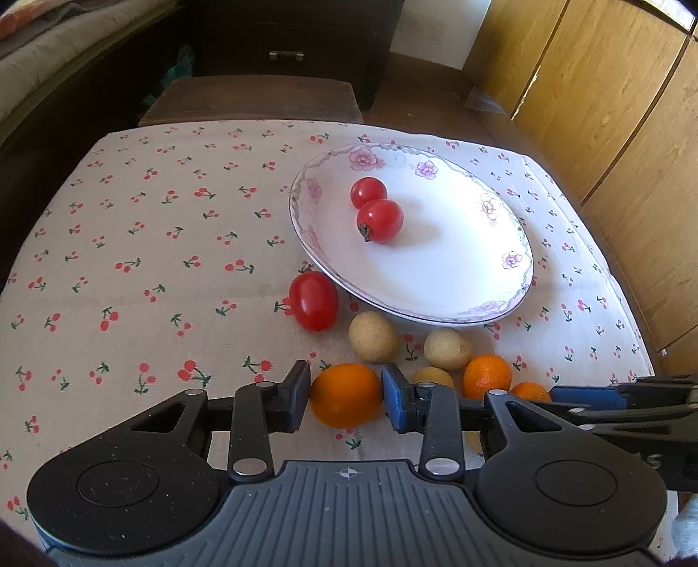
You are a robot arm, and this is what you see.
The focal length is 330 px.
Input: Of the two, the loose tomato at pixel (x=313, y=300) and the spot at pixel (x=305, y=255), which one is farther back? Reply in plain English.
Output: The spot at pixel (x=305, y=255), by depth.
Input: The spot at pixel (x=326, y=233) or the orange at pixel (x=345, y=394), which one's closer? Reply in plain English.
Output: It's the orange at pixel (x=345, y=394).
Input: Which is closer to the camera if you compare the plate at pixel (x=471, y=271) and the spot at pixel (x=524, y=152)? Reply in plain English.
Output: That's the plate at pixel (x=471, y=271).
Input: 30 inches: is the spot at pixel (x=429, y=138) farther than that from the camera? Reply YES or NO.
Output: NO
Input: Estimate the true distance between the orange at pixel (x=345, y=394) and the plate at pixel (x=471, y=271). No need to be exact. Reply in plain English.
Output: Straight line: 6 inches.
